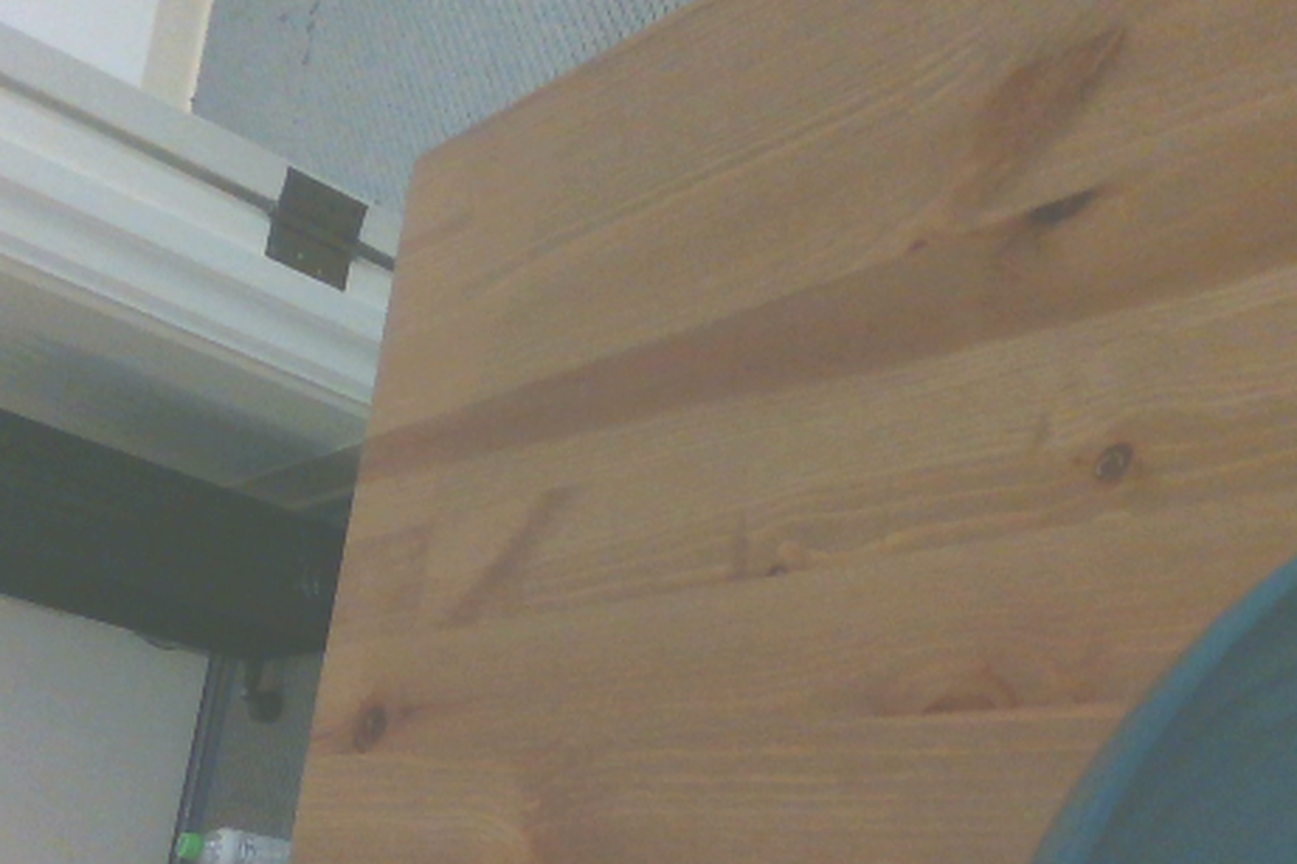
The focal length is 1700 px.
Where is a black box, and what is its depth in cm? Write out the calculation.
Position in the image: (74, 522)
Endpoints: (52, 606), (98, 446)
Span in pixels = sqrt((98 - 52)^2 + (606 - 446)^2) = 166 px
True span: about 20.2 cm
Depth = focal length * true span / span in pixels = 1700 * 20.2 / 166 = 206.9 cm
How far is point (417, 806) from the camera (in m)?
0.631
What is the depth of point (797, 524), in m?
0.509
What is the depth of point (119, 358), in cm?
201.8
